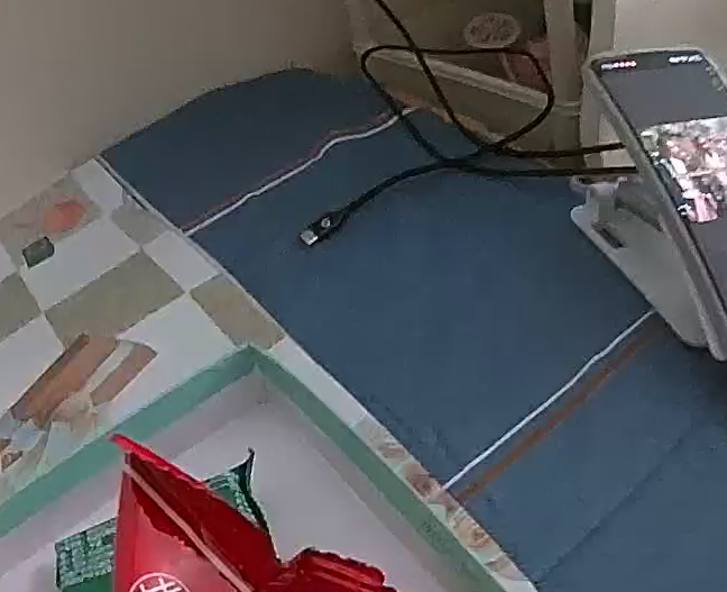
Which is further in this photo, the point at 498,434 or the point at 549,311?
the point at 549,311

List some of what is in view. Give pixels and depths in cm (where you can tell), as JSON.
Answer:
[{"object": "charging cable", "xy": [384, 188]}, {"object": "stand", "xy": [640, 249], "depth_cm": 31.8}]

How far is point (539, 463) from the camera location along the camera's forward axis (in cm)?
24.1

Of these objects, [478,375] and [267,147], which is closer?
[478,375]

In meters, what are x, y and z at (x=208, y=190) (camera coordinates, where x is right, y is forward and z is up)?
(-0.091, 0.416, 0.067)

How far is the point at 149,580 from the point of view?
0.281 feet

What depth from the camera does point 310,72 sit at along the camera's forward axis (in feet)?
1.77

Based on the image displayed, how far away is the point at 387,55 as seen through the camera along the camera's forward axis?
525 mm

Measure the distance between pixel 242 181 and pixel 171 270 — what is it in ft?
0.29

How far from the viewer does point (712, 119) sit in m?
0.28

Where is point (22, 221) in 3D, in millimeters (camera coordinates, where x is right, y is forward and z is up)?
(-222, 428, 61)

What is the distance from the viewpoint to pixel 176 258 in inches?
14.26

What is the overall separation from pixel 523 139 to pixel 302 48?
0.797ft

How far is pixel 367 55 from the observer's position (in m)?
0.54

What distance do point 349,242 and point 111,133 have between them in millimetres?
257

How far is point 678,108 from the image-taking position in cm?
27.7

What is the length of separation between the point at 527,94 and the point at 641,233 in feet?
0.51

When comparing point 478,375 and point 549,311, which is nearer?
point 478,375
